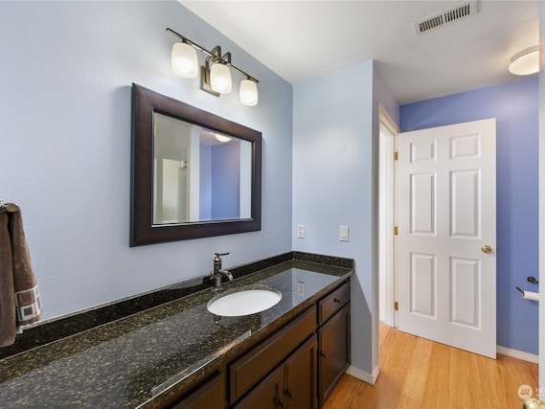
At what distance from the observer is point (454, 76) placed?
6.63 feet

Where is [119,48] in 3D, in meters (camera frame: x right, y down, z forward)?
(-0.67, -0.68, 1.12)

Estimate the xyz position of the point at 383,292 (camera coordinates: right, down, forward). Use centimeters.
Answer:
(124, 98, 270)

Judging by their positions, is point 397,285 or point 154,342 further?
point 397,285

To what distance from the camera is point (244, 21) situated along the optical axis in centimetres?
146

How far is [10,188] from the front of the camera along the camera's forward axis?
852 millimetres

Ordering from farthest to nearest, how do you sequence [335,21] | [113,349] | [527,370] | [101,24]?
[527,370] > [335,21] > [101,24] > [113,349]

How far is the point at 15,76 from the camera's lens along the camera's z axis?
0.86 m

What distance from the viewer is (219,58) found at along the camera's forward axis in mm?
1451

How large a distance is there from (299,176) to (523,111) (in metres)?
2.00

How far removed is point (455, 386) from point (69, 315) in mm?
2389

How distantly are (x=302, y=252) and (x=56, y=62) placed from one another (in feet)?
6.05

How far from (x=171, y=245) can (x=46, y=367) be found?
619 mm

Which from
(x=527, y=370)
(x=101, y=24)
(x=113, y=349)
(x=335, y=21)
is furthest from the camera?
(x=527, y=370)

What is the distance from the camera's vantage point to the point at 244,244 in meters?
1.75

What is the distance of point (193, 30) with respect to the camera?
140cm

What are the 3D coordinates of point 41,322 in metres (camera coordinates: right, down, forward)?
(-0.80, 0.41, 0.90)

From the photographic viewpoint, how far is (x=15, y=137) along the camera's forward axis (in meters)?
0.86

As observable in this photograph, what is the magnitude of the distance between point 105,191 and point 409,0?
1.77 metres

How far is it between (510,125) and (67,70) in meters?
3.08

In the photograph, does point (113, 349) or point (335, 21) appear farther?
point (335, 21)

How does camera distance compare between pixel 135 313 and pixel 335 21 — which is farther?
pixel 335 21

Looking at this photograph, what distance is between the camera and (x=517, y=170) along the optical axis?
2050 mm
